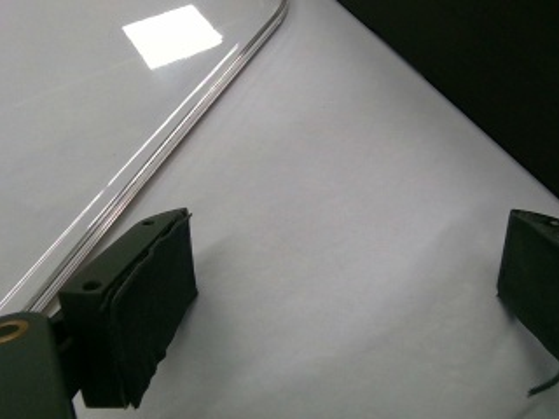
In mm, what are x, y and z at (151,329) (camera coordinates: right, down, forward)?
(-23, 22, 72)

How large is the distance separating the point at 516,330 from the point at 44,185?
14.2cm

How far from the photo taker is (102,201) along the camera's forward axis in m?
0.121

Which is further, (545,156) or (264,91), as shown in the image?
(264,91)

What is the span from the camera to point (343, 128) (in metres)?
0.126

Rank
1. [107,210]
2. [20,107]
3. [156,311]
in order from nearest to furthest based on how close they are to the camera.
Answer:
[156,311]
[107,210]
[20,107]

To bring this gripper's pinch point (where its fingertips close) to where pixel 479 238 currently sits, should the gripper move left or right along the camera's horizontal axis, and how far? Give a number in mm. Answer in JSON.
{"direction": "right", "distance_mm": 38}

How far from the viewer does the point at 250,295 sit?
0.103 meters

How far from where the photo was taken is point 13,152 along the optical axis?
13.3 cm

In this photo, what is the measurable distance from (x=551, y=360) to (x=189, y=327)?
0.285ft

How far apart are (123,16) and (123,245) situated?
12.9 cm

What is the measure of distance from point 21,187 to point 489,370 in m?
0.145

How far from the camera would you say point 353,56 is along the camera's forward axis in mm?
142

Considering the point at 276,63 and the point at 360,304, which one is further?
the point at 276,63

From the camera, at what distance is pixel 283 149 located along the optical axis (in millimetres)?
124

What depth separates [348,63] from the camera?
0.140m

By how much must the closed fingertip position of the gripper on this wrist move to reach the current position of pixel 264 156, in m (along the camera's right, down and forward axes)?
(-0.024, -0.025, 0.012)

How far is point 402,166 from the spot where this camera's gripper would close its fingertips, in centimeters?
2.9

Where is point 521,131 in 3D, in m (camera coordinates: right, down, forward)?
(0.071, -0.023, 0.105)

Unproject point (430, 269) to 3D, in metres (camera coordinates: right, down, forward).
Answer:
(0.042, 0.017, 0.101)

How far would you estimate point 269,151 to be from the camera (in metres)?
0.125

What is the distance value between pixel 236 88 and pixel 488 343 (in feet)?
0.373

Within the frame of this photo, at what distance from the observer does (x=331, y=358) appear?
0.093 metres

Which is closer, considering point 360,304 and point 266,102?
point 360,304

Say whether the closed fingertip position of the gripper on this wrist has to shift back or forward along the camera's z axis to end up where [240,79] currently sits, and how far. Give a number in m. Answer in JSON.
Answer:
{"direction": "forward", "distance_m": 0.029}

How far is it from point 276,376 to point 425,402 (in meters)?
0.036

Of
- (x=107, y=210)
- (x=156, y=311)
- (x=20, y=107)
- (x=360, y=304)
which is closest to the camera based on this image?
(x=156, y=311)
